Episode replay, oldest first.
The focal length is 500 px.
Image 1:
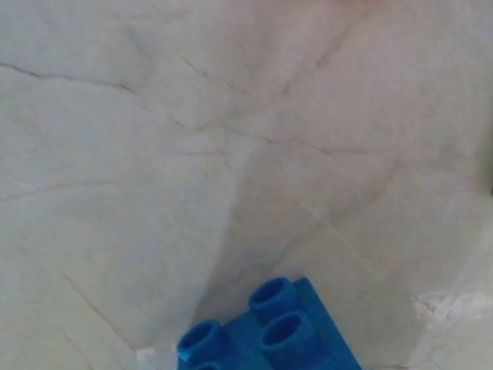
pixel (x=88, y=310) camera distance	100 mm
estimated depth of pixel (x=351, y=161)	99 mm
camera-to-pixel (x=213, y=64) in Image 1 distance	94 mm
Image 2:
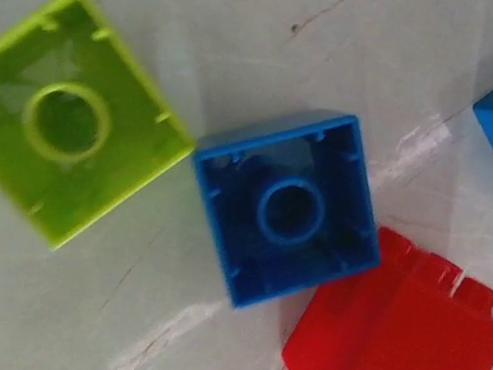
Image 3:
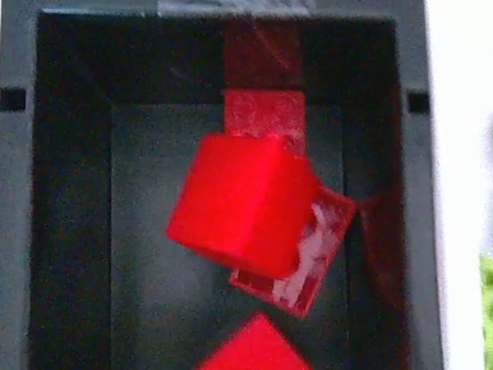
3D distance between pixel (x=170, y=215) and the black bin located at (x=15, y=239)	82 mm
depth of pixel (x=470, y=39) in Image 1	97 mm
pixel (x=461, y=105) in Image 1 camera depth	99 mm
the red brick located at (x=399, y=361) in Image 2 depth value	98 mm
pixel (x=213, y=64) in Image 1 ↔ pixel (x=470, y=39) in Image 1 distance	50 mm
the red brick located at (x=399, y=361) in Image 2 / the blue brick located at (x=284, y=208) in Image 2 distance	40 mm
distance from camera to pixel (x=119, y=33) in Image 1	91 mm
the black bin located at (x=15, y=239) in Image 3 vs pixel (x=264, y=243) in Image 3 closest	the black bin located at (x=15, y=239) in Image 3
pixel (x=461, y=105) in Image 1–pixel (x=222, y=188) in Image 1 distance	51 mm
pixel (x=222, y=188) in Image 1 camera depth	98 mm
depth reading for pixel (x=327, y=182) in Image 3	215 mm
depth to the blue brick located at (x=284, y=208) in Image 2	106 mm
